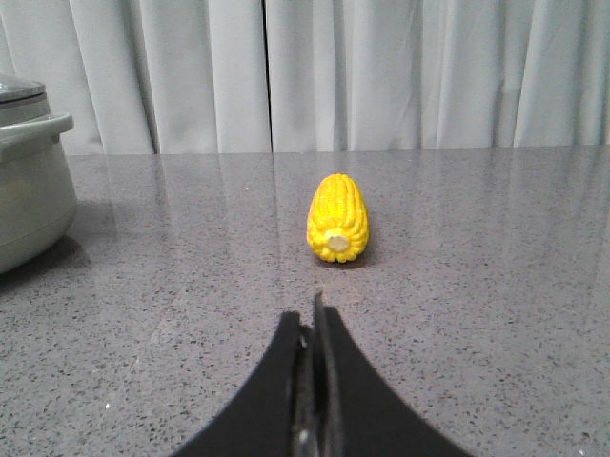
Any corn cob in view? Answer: yes
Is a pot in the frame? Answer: yes
